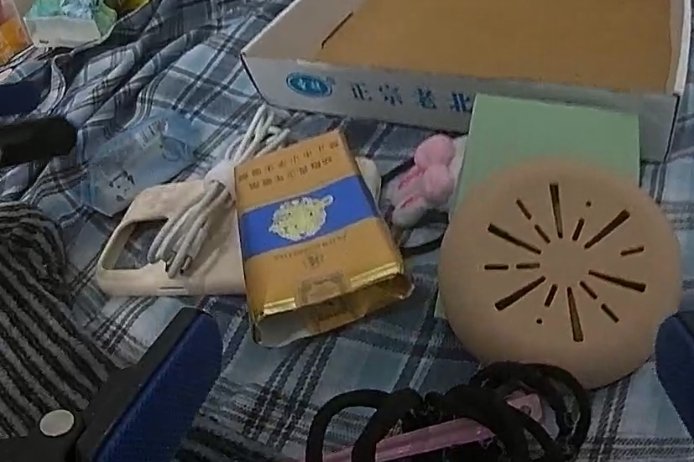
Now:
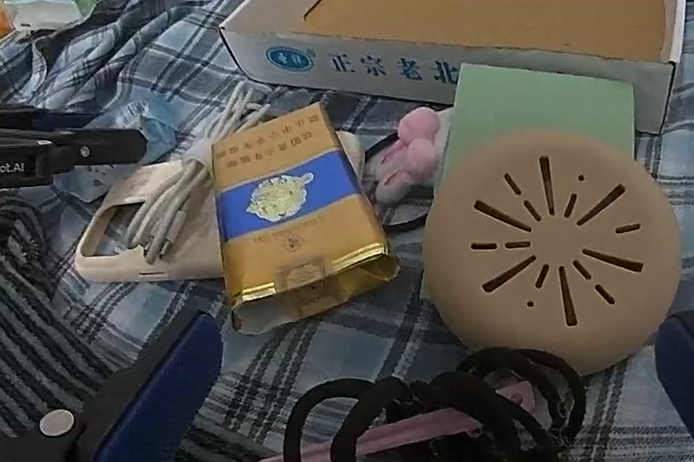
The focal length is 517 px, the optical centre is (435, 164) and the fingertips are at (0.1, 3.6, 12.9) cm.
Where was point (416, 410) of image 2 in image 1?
[431, 420]
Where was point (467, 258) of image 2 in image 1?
[480, 278]
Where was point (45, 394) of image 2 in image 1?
[67, 403]
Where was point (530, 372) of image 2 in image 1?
[539, 385]
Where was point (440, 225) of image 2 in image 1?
[454, 247]
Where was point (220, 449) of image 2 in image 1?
[239, 456]
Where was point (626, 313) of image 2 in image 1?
[629, 330]
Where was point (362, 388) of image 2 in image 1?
[380, 398]
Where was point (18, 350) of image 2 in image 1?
[41, 359]
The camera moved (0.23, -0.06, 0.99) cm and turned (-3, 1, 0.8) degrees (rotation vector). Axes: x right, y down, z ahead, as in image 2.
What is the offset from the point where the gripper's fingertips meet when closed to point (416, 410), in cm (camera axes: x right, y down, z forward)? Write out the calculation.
Same point in image 1: (431, 420)
Lens distortion: too large to triangulate
Depth ≈ 13.3 cm
Right of the camera ≈ -0.5 cm
Down from the camera ≈ 6.9 cm
From the fingertips = (right, down, depth) − fingertips = (-0.5, 6.9, 13.3) − (0.1, 3.6, 12.9) = (-0.6, 3.3, 0.4) cm
Between the fingers? no
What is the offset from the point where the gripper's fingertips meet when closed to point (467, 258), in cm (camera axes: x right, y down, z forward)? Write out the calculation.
Same point in image 1: (480, 278)
Lens distortion: small
Without the rotation = (480, 278) rotated by (3, -1, -0.8) degrees = (472, 249)
Parallax in y = 249 − 258 = -9 px, too small to triangulate
Depth ≈ 15.0 cm
Right of the camera = (x − centre x) × depth / focal length = (467 − 435) × 15.0 / 517 = 0.9 cm
Down from the camera = (y − centre y) × depth / focal length = (258 − 164) × 15.0 / 517 = 2.7 cm
From the fingertips = (right, down, depth) − fingertips = (0.9, 2.7, 15.0) − (0.1, 3.6, 12.9) = (0.8, -0.9, 2.1) cm
Between the fingers? no
